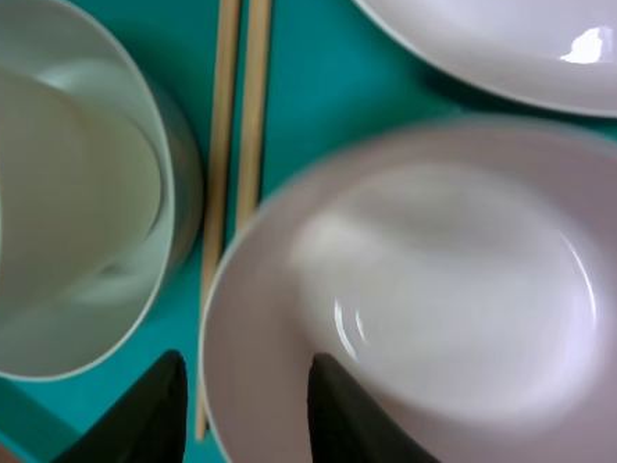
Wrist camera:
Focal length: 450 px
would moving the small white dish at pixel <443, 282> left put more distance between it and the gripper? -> No.
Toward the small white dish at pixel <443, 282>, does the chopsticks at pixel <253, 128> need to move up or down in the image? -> down
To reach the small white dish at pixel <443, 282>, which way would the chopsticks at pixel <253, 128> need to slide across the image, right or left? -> right
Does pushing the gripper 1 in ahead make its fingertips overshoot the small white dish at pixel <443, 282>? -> No.
